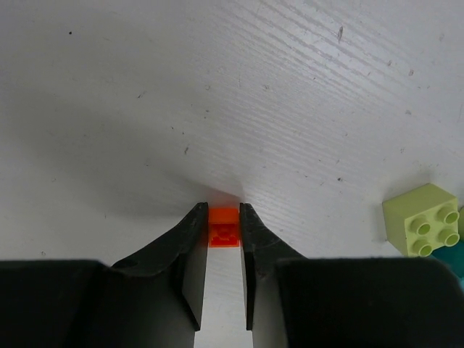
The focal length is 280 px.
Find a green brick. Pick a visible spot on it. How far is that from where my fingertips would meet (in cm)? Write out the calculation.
Where the fingertips would meet: at (222, 209), depth ~ 14.9 cm
Green brick: at (421, 217), depth ~ 15.2 cm
Forward = object depth - fingertip depth = 15.2 - 14.9 = 0.3 cm
Right of the fingertips ~ 10.8 cm
Down from the fingertips ~ 0.5 cm
Straight-line distance = sqrt(forward**2 + right**2 + down**2) = sqrt(0.3**2 + 10.8**2 + 0.5**2) = 10.8 cm
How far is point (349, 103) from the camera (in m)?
0.139
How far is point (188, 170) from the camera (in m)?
0.141
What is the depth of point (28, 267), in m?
0.033
